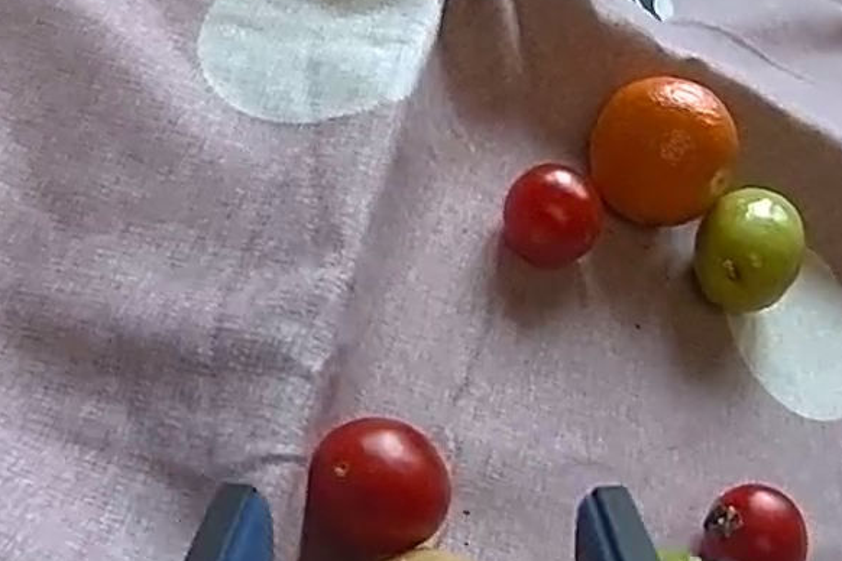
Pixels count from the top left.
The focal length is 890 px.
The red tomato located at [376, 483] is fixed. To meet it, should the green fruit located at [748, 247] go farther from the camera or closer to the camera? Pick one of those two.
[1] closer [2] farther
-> 1
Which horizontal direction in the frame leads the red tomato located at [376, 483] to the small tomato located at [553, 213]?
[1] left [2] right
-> 2
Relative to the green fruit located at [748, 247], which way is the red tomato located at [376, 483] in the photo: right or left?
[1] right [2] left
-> 2
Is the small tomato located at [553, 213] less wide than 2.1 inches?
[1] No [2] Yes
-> 2
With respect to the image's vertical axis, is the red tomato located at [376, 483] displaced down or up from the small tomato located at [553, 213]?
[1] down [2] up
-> 1
